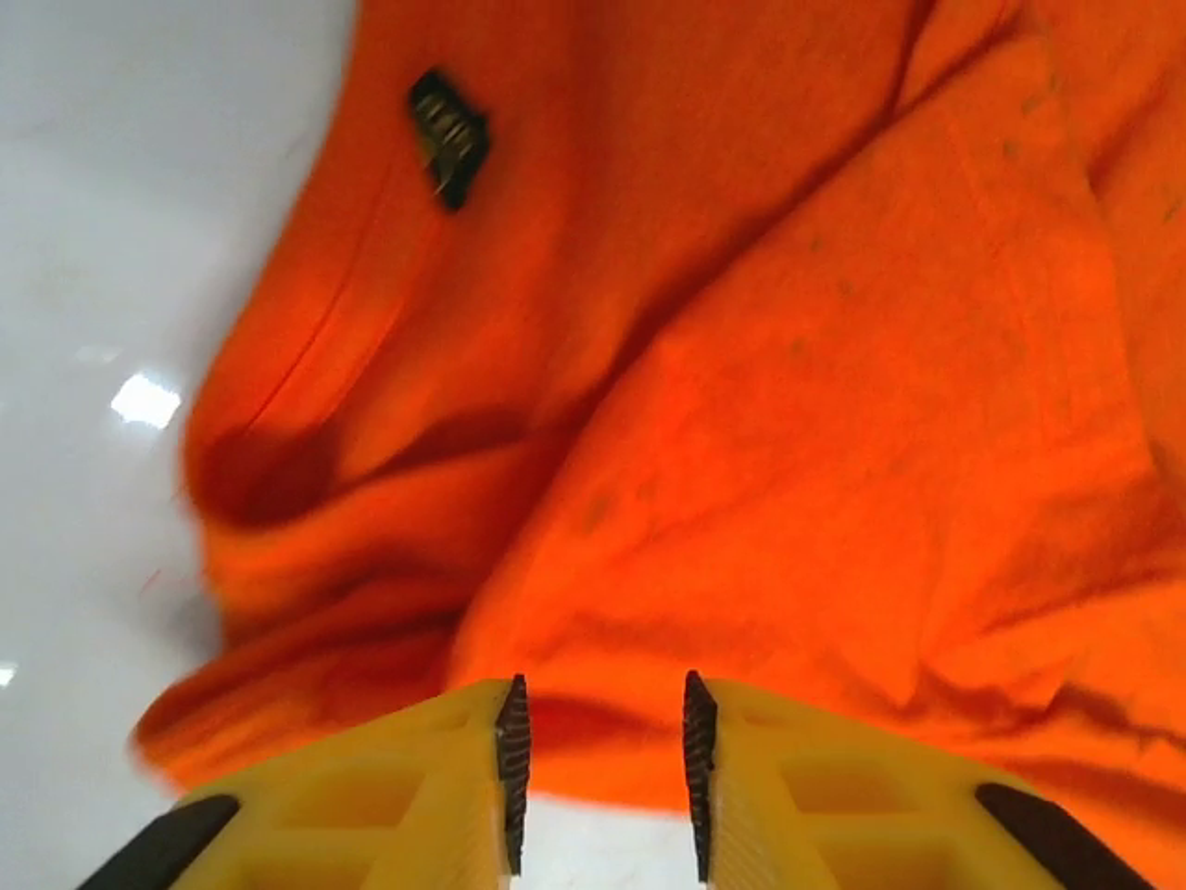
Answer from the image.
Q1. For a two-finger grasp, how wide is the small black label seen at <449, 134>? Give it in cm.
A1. 1.2 cm

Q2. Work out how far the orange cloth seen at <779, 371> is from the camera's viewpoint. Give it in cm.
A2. 15.0 cm, roughly.

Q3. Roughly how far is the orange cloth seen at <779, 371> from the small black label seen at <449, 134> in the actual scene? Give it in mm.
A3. approx 78 mm

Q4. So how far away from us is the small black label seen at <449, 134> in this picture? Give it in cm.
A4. The camera is 12.0 cm from the small black label seen at <449, 134>.

